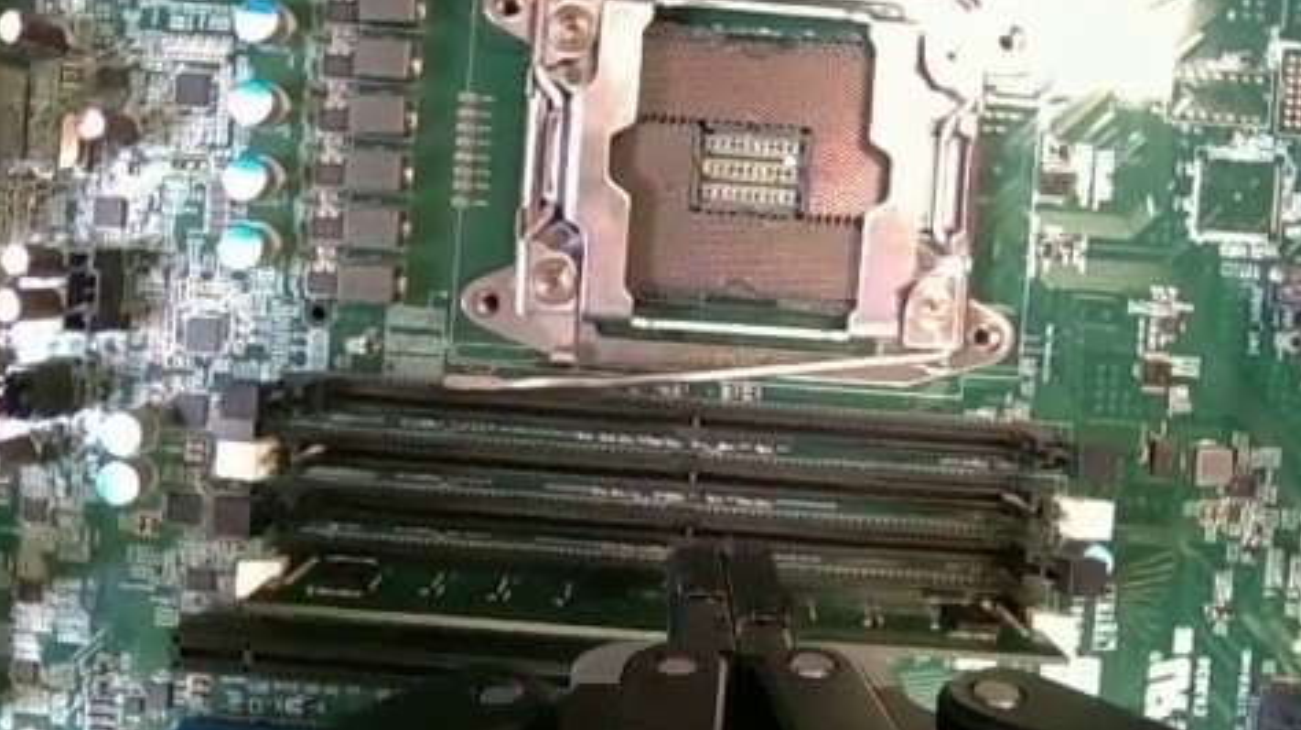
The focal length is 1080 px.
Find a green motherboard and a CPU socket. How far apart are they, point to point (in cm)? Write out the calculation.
Green motherboard: at (1214, 133), depth ≈ 20.0 cm
CPU socket: at (750, 157), depth ≈ 20.0 cm
Offset in the image plane ≈ 8.7 cm
Depth offset = 20.0 − 20.0 = 0.0 cm
Total distance = √(offset in the image plane² + depth offset²) = √(8.7² + 0.0²) = 8.7 cm
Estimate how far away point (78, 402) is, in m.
0.204
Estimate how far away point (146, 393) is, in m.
0.204
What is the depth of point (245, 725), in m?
0.204
